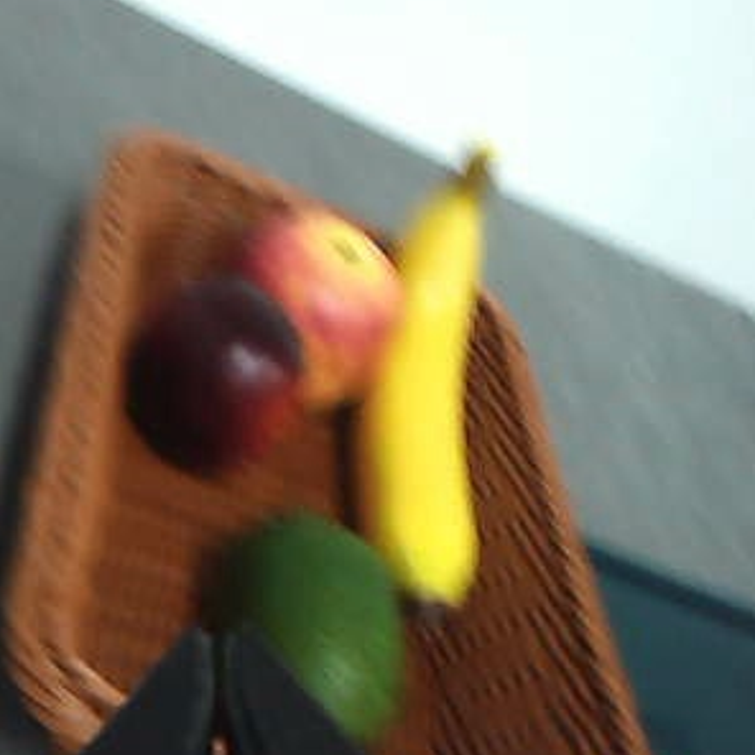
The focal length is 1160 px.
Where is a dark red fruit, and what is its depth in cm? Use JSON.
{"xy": [215, 368], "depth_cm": 37.9}
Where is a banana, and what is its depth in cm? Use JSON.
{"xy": [419, 521], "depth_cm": 39.6}
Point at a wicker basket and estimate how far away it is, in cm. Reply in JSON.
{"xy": [516, 746], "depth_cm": 36.1}
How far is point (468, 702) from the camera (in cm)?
38.2
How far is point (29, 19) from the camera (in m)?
0.631
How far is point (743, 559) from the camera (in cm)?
58.8
